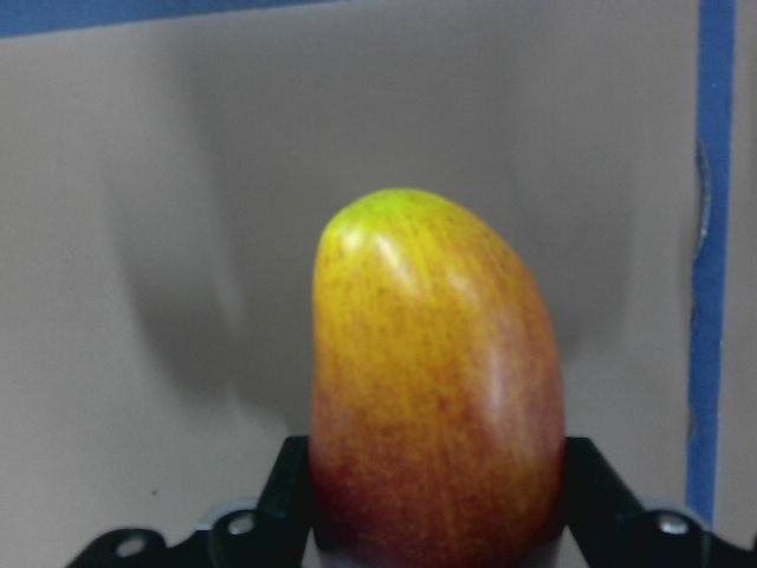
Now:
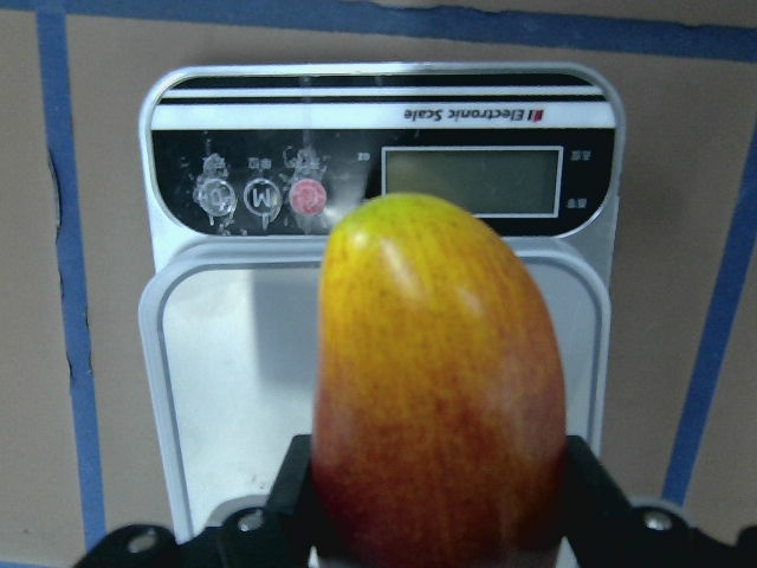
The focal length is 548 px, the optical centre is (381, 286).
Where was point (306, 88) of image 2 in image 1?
out of view
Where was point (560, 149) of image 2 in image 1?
out of view
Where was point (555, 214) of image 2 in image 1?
out of view
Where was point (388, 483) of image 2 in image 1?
moved
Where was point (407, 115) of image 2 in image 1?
out of view
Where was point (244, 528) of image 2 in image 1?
on the gripper
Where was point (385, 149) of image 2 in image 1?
out of view
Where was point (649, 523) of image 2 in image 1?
on the gripper
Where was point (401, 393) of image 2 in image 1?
moved
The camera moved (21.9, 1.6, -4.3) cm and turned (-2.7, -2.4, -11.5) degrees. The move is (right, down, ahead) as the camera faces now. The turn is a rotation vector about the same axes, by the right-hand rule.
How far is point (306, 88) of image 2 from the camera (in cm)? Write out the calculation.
Same point in image 1: out of view, so can't triangulate
Depth by eye ~ 15.9 cm
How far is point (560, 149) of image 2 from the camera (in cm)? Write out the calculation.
Same point in image 1: out of view, so can't triangulate
Depth by eye ~ 16.2 cm
